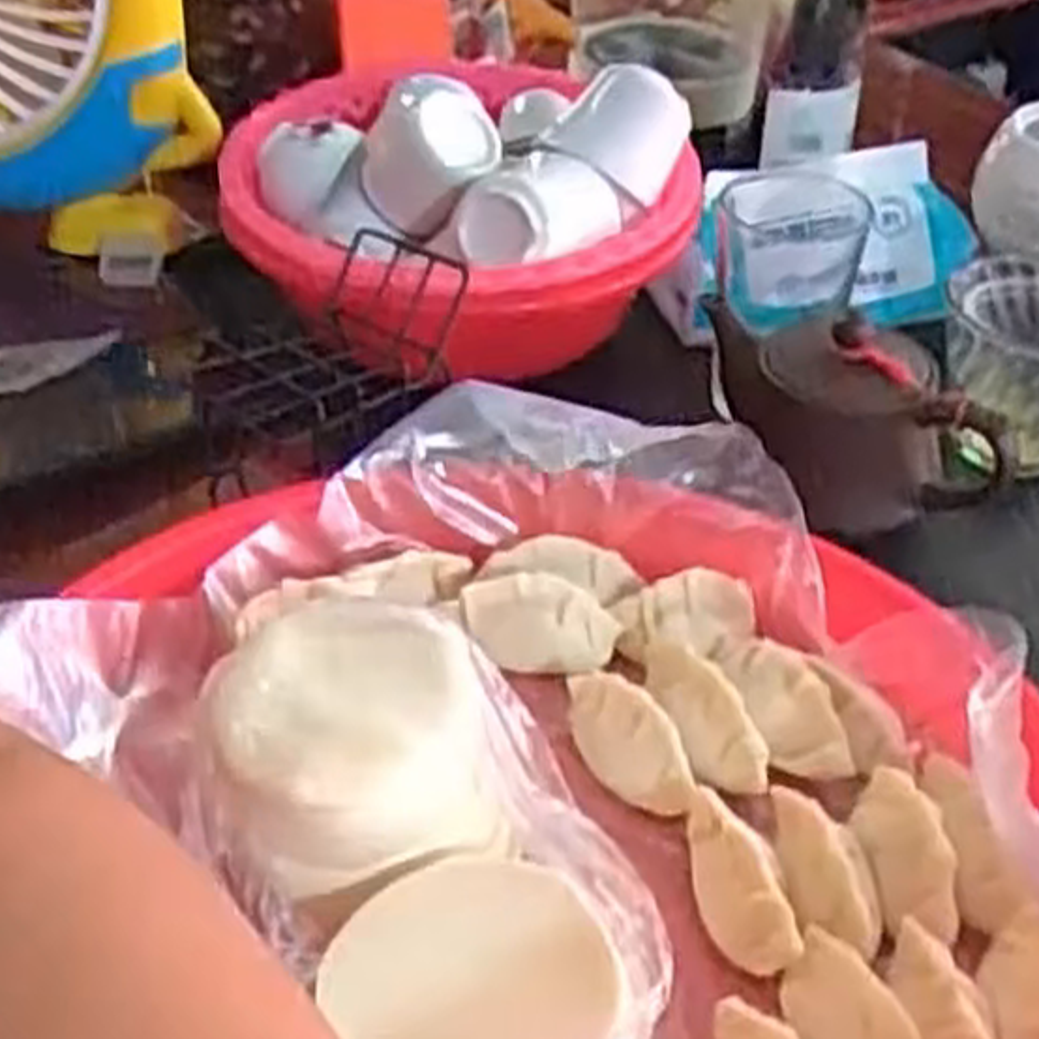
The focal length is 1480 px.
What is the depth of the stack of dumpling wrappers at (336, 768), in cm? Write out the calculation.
Edge pixels: (307, 601), (390, 872)
Actual size ≈ 8.1 cm
Size in pixels = √((390 - 307)² + (872 - 601)²) = 283 px
Distance = focal length · actual size / size in pixels = 1480 · 8.1 / 283 = 42.4 cm
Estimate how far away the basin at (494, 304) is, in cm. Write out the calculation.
Edge pixels: (218, 221), (697, 221)
Actual size ≈ 22.8 cm
Size in pixels = 697 - 218 = 479 px
Distance = focal length · actual size / size in pixels = 1480 · 22.8 / 479 = 70.4 cm
